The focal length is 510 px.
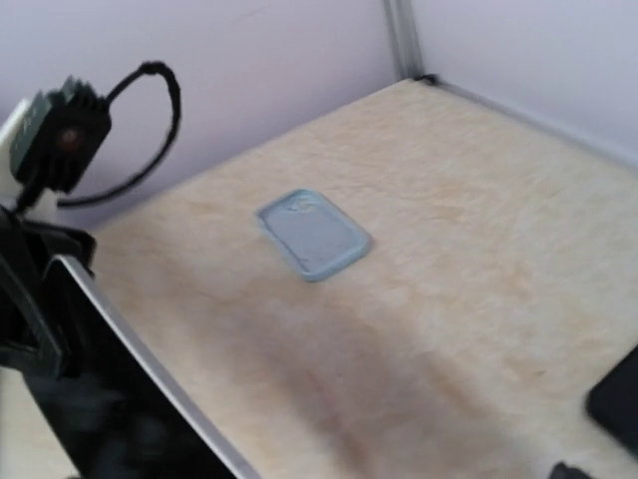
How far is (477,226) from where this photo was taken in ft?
1.612

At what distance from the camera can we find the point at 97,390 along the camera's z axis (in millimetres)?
182

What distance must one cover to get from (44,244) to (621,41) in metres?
0.553

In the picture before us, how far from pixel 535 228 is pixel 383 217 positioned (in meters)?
0.160

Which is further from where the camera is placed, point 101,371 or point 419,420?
point 419,420

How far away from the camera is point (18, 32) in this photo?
22.25 inches

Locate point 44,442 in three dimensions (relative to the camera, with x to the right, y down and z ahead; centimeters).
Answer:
(-25.3, 19.0, 42.5)

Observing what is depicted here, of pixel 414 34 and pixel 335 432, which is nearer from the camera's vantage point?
pixel 335 432

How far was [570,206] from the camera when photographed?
474 mm

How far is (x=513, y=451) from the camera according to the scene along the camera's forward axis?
0.310m

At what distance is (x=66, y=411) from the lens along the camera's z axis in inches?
7.63

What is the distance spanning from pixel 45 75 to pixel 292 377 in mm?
510

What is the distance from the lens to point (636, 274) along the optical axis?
1.268 feet

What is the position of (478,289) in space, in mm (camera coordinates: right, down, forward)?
(143, 43, 428)

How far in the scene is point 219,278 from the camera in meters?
0.541

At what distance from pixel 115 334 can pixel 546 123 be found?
60.1 centimetres

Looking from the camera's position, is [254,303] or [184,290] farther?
[184,290]

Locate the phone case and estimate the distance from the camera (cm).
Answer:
(314,235), 55.3 cm
